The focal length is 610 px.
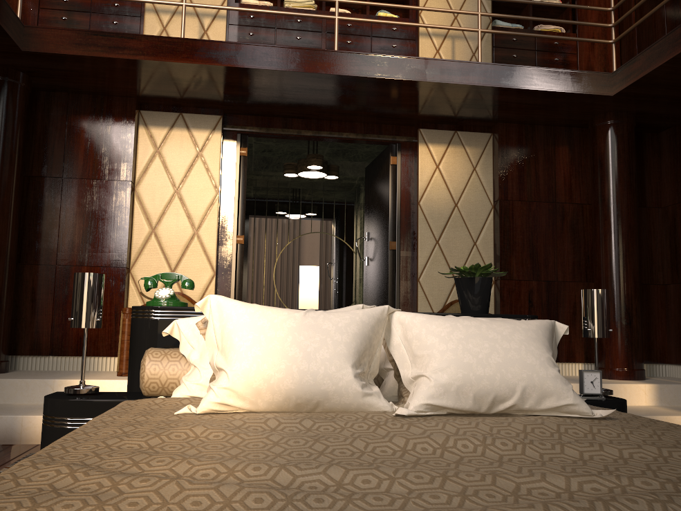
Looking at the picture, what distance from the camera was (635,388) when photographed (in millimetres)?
3967

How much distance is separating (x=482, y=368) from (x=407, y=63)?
9.55 ft

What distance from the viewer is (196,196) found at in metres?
4.44

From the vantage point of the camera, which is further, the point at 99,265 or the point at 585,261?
the point at 585,261

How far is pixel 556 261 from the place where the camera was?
184 inches

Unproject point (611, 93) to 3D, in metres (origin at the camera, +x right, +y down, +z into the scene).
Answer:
(1.84, -1.11, 4.19)

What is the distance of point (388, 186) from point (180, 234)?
5.40ft

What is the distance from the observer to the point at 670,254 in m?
4.74

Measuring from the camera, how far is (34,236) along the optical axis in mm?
4157

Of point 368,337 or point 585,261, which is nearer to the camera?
point 368,337

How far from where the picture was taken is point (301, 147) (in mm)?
5843

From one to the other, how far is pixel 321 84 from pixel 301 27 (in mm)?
959

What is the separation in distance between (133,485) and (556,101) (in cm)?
417

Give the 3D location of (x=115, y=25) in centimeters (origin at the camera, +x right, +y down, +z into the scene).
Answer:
(-168, -171, 456)

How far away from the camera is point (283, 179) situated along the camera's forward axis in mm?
6307

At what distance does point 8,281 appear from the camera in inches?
151

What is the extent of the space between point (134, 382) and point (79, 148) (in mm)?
2671

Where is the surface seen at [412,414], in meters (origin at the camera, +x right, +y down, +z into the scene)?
(0.17, 0.38, 1.46)

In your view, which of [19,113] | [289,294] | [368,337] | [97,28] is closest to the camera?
[368,337]

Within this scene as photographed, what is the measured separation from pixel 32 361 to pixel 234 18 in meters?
2.89

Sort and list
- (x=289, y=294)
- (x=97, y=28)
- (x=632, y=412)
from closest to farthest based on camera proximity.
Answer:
(x=632, y=412)
(x=97, y=28)
(x=289, y=294)

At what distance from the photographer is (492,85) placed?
4.06 metres

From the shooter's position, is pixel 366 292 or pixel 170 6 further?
pixel 366 292
